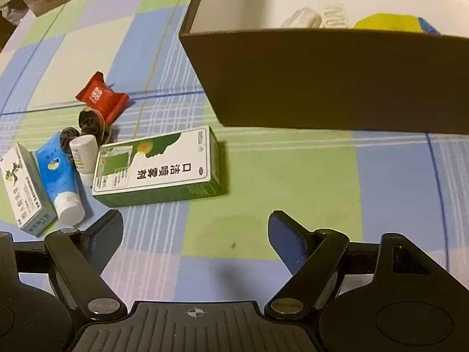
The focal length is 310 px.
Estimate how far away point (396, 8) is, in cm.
31.1
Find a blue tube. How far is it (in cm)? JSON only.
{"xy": [57, 176], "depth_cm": 32.4}
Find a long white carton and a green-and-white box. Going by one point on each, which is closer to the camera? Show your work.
Long white carton: pixel (22, 191), depth ≈ 31.2 cm
Green-and-white box: pixel (158, 167), depth ≈ 26.8 cm
Compare the depths: 26.8 < 31.2
Closer: green-and-white box
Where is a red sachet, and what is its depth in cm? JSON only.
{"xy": [100, 97], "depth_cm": 35.7}
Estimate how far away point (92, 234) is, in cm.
10.2
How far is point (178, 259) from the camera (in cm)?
24.9
